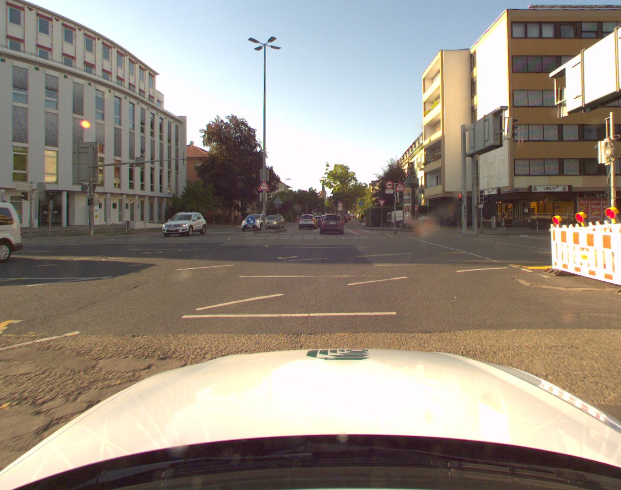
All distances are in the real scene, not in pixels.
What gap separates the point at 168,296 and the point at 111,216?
44.0 m

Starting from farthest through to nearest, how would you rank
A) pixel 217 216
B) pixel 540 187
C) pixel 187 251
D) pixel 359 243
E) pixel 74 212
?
pixel 217 216, pixel 74 212, pixel 540 187, pixel 359 243, pixel 187 251

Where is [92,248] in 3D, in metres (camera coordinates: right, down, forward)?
(-9.08, 0.08, 16.54)

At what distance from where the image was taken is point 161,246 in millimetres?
16756

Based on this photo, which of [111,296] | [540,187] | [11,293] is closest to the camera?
[111,296]

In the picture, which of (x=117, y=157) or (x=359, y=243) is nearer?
(x=359, y=243)

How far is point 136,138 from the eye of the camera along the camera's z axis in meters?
46.8

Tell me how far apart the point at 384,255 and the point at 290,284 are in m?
5.15

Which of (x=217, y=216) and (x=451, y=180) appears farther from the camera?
(x=217, y=216)

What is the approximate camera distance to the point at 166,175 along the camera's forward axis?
5473 cm

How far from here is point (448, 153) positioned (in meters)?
36.7

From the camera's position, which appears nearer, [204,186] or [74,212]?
[74,212]

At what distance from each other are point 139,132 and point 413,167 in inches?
1506

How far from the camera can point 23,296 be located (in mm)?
6990

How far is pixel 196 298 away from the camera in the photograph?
655cm

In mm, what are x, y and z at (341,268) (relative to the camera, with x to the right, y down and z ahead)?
(812, 557, 9550)

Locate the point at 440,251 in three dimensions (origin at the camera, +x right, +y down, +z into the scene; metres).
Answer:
(4.55, 0.22, 12.81)

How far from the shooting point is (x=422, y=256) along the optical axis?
1154 centimetres

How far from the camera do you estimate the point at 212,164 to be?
187 feet

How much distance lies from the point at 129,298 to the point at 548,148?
108 feet

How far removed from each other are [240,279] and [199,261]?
3512 millimetres

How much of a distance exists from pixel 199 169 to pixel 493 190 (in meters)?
42.4

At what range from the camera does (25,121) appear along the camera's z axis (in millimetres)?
35307
